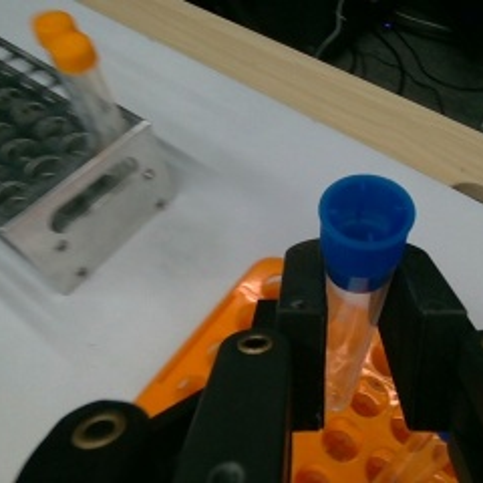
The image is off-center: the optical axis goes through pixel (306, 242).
Tell me the coordinates of the blue-capped tube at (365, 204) in the camera's frame of reference, where the axes are x right, y down, z forward, in cm.
Answer:
1.1, -0.7, 8.3
